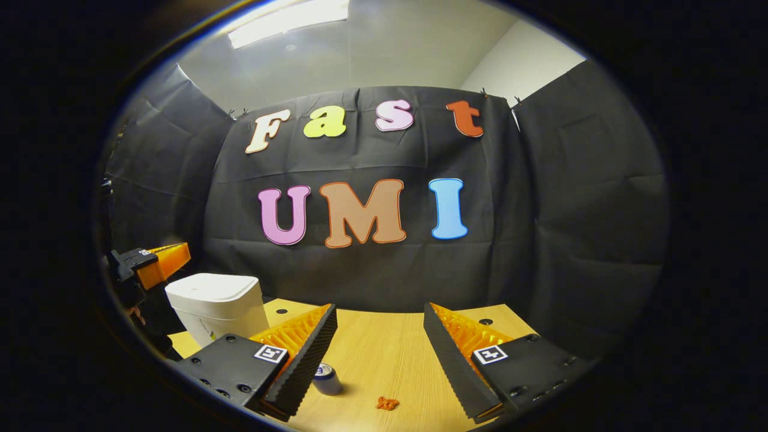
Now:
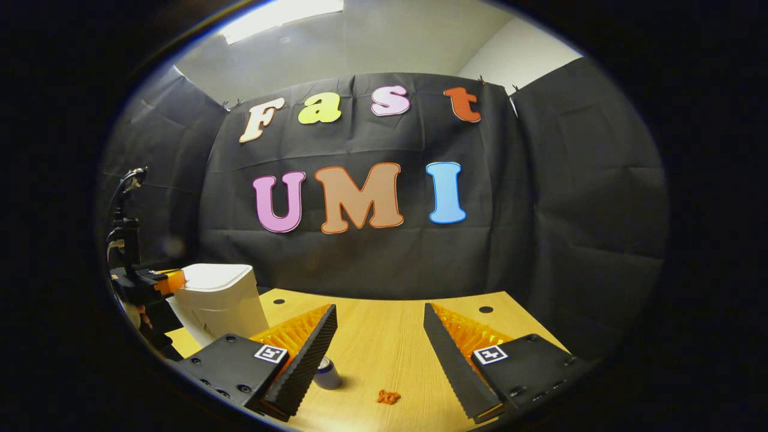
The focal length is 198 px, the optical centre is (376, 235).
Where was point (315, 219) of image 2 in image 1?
[319, 233]
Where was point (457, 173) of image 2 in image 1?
[459, 189]
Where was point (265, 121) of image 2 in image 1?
[271, 133]
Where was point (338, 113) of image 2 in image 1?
[343, 127]
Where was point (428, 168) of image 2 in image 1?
[431, 184]
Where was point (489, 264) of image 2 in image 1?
[490, 279]
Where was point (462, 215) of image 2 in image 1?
[464, 230]
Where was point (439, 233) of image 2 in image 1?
[441, 248]
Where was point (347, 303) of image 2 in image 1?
[349, 315]
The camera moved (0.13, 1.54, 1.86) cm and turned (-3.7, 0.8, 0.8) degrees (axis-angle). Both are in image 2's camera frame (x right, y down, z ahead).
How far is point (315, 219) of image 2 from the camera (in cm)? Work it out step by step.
Same point in image 1: (319, 233)
Lens distortion: small
With the camera's turn undone = (319, 233) rotated by (3.7, -0.8, -0.8) degrees = (316, 221)
Disparity in y = 221 - 219 = 2 px, too small to triangulate
Depth by eye ≈ 80.3 cm
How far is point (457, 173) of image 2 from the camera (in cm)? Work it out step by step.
Same point in image 1: (459, 189)
Lens distortion: too large to triangulate
Depth by eye ≈ 72.6 cm
